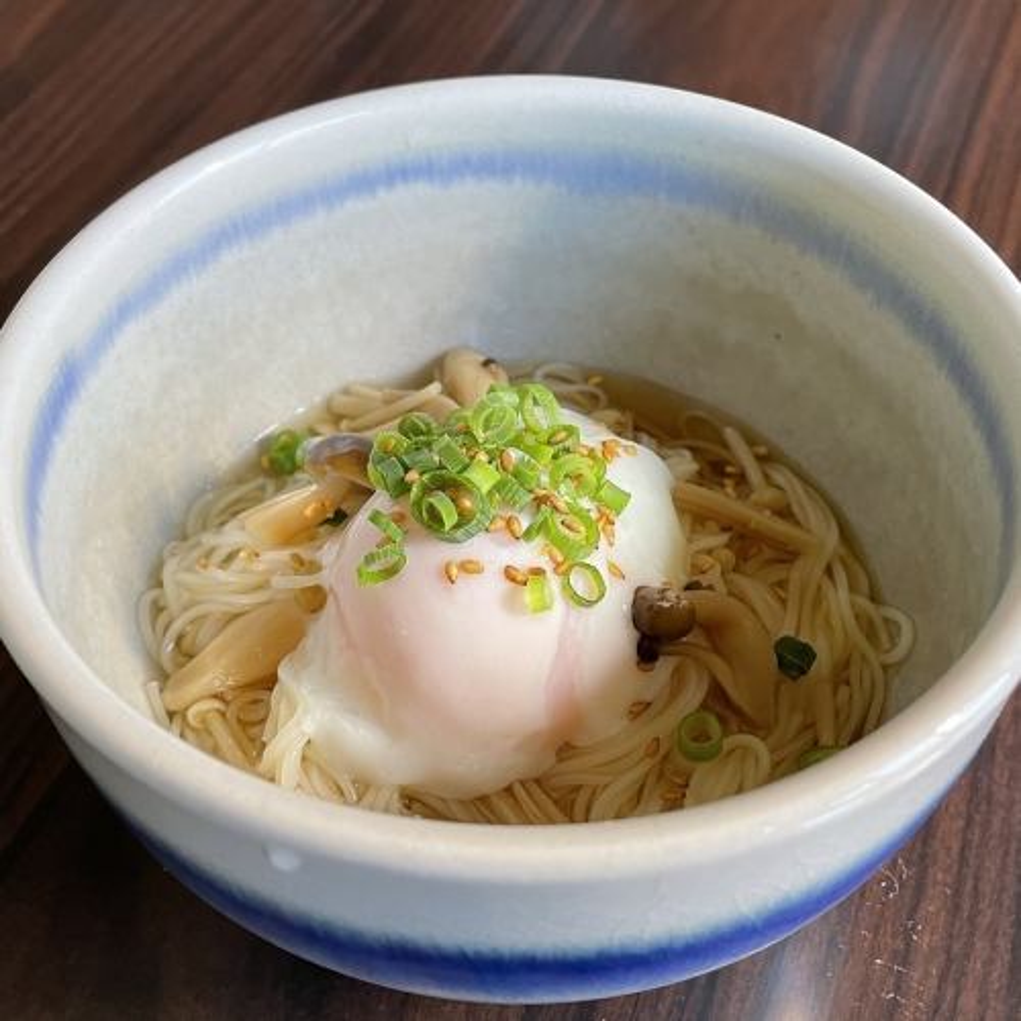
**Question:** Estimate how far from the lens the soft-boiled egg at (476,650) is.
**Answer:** Roughly 283 millimetres.

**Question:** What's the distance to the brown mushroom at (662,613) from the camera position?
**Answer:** Roughly 294 millimetres.

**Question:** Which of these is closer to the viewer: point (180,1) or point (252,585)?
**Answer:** Point (252,585).

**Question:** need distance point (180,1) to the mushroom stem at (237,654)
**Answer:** Roughly 167 millimetres.

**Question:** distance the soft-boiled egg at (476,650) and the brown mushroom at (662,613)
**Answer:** Roughly 29 millimetres.

